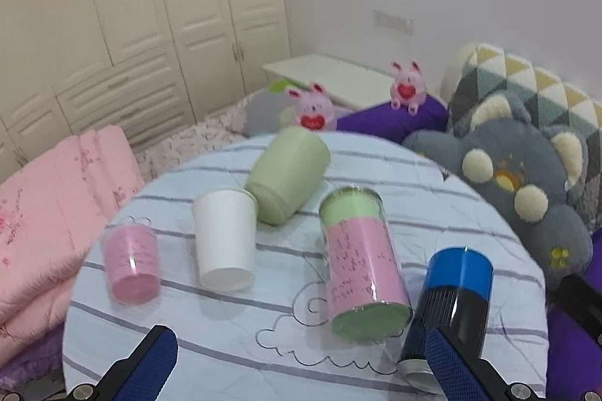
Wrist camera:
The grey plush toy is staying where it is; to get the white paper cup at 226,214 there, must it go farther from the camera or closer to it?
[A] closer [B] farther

B

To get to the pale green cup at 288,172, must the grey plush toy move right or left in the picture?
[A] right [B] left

B

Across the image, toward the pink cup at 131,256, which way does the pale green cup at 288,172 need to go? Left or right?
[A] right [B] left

B

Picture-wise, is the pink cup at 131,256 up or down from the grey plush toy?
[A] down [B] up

A

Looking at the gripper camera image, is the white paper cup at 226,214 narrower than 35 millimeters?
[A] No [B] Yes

A

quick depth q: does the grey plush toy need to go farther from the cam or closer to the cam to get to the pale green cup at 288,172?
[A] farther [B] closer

B

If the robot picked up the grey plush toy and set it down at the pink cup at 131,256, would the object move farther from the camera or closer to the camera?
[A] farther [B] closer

B

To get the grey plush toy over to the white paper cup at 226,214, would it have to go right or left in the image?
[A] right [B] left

B

